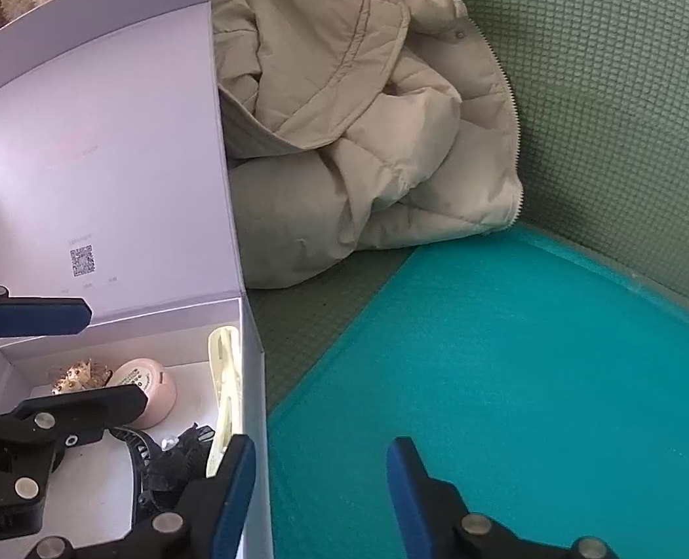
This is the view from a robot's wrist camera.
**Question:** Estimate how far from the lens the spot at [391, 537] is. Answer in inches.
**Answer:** It's about 7.3 in away.

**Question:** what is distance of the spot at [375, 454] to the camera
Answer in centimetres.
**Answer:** The camera is 22.5 cm from the spot at [375, 454].

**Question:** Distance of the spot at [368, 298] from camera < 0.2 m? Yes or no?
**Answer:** No.

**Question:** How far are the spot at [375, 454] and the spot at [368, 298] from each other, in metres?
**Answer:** I get 0.136 m.

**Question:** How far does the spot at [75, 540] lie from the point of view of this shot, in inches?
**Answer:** Roughly 6.8 in.

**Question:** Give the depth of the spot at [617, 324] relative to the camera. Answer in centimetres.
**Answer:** The camera is 29.2 cm from the spot at [617, 324].

